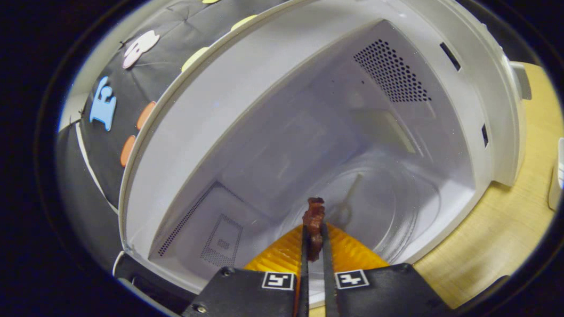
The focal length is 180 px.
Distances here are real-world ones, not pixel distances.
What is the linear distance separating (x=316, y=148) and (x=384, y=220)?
174 mm

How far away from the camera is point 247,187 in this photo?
318 millimetres

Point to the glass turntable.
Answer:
(384, 202)

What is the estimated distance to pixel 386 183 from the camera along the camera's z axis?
0.201 m

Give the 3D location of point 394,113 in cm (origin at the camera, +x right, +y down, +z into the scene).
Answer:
(10.2, -4.8, 12.8)

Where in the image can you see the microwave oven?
(262, 86)

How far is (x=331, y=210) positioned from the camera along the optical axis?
248mm

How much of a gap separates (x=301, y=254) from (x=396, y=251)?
11.2 centimetres

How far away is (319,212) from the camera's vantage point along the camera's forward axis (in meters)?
0.137

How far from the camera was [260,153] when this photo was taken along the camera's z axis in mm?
293

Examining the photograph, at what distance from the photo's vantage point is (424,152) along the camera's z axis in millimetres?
129

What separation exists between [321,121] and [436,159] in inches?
7.42

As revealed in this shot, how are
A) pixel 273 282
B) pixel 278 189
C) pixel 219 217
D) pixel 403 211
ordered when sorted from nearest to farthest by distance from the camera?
pixel 273 282 → pixel 403 211 → pixel 219 217 → pixel 278 189

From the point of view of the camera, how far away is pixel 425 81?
6.6cm

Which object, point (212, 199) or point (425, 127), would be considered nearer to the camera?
point (425, 127)

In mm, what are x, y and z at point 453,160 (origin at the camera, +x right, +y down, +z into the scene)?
(147, 2, 91)

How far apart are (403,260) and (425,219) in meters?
0.054

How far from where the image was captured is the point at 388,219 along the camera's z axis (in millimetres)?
159

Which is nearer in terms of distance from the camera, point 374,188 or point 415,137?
point 415,137
